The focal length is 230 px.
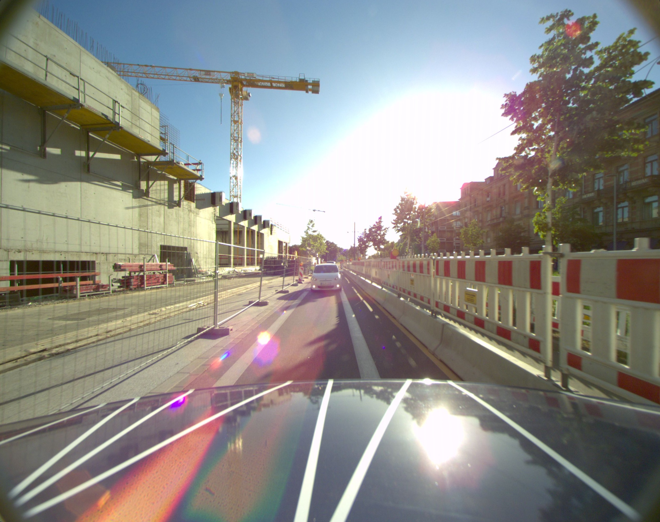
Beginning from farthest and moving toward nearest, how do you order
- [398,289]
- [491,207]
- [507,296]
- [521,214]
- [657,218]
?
[491,207] → [521,214] → [657,218] → [398,289] → [507,296]

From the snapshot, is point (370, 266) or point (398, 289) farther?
point (370, 266)

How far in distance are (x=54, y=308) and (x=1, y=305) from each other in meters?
1.12

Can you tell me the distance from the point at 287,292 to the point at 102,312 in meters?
7.41

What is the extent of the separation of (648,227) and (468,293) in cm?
3400

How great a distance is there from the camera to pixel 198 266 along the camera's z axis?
18.5 metres

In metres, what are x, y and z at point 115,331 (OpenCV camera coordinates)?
(-4.81, 1.52, 5.16)

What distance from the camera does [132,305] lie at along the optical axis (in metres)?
7.86

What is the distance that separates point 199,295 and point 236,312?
345 centimetres

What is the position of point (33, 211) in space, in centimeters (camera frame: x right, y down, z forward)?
(-1173, -205, 914)

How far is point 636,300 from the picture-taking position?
137cm

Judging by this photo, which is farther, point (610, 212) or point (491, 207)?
point (491, 207)

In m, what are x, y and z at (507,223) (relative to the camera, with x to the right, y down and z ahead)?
(29.94, -6.86, 39.43)

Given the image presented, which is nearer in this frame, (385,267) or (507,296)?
(507,296)

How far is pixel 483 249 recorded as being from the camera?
46316mm

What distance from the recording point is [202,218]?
62.8ft

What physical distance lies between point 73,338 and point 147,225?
38.9 feet

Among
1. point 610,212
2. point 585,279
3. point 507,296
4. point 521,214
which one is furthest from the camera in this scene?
point 521,214

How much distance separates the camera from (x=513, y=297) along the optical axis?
223cm

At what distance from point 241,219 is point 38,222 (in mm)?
17713

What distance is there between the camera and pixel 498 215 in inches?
1660

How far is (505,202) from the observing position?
40.1 meters

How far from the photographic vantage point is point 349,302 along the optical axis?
9.39 metres
